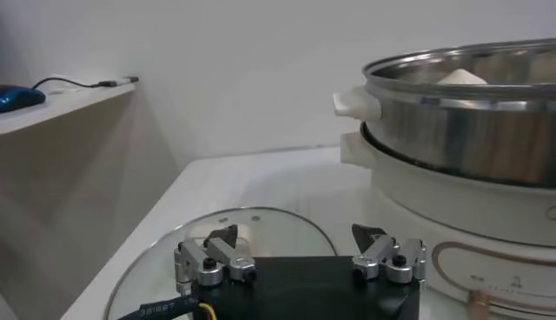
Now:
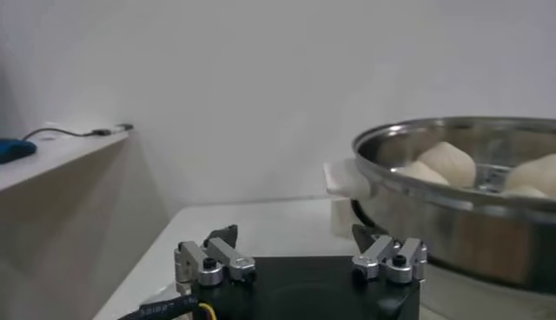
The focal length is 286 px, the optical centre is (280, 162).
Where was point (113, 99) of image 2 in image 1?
[116, 50]
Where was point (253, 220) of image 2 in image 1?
[262, 168]
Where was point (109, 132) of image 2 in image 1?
[116, 84]
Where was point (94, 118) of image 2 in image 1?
[97, 72]
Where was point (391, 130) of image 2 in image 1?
[403, 62]
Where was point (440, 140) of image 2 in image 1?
[455, 68]
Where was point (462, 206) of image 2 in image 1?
[479, 106]
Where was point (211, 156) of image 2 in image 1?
[218, 107]
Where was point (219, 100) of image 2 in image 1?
[223, 47]
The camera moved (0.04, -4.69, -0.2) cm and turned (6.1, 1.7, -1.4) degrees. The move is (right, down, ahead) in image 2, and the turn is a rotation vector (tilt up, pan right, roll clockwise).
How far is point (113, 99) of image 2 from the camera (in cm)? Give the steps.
Match in image 1: (116, 50)
Lens distortion: small
Corrected for the turn = (116, 50) rotated by (-6.1, -1.7, 1.4) degrees = (113, 78)
Parallax in y = 78 - 99 = -21 px
Pixels from centre = 78 - 162 = -84 px
Depth = (focal length · move down - pixels from centre · move ahead) / parallax = (286 · (-4.69) - (-84) · (-0.2)) / (-21) = (-1341.34 - 16.8) / (-21) = -1358.14 / (-21) = 64.7 cm
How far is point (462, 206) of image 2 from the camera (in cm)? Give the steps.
Match in image 1: (479, 106)
Lens distortion: small
Corrected for the turn = (479, 106) rotated by (-6.1, -1.7, 1.4) degrees = (465, 142)
Parallax in y = 142 - 206 = -64 px
Pixels from centre = 142 - 162 = -20 px
Depth = (focal length · move down - pixels from centre · move ahead) / parallax = (286 · (-4.69) - (-20) · (-0.2)) / (-64) = (-1341.34 - 4) / (-64) = -1345.34 / (-64) = 21.0 cm
